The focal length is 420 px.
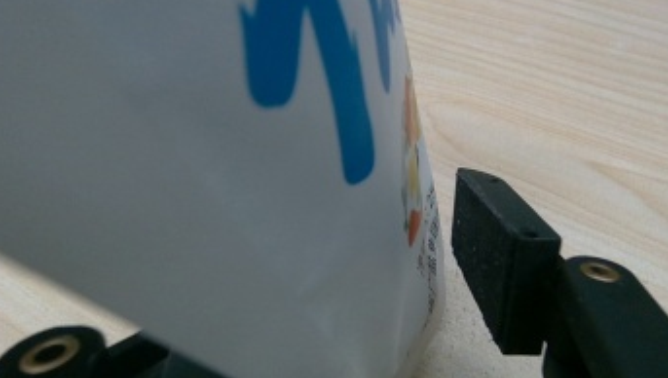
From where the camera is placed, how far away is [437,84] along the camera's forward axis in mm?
186

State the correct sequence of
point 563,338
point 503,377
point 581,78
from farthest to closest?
point 581,78 > point 503,377 > point 563,338

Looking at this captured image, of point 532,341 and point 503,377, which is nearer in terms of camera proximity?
point 532,341

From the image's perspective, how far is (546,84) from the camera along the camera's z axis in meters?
0.183

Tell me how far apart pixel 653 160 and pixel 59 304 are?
0.715ft

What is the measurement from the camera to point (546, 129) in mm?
168

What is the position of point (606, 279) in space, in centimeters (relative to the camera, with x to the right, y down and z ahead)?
(4.5, 1.5, 6.7)

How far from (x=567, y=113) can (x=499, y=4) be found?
0.271ft

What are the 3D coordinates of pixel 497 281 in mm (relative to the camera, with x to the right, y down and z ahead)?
(31, 17, 78)

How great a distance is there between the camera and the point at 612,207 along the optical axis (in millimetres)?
148

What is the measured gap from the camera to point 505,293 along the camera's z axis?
7.5 cm

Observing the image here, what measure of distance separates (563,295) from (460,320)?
0.067 meters

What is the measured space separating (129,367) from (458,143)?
138 millimetres

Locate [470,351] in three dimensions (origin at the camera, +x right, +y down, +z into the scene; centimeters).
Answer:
(4.1, 4.9, 12.6)

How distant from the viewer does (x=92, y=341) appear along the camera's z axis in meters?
0.063

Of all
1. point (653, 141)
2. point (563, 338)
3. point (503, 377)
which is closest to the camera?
point (563, 338)

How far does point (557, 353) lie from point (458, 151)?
0.343ft

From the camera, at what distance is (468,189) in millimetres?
90

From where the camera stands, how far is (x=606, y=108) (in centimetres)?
17.2

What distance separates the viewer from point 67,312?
0.139m

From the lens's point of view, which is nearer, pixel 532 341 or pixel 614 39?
pixel 532 341

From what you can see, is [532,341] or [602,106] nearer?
[532,341]
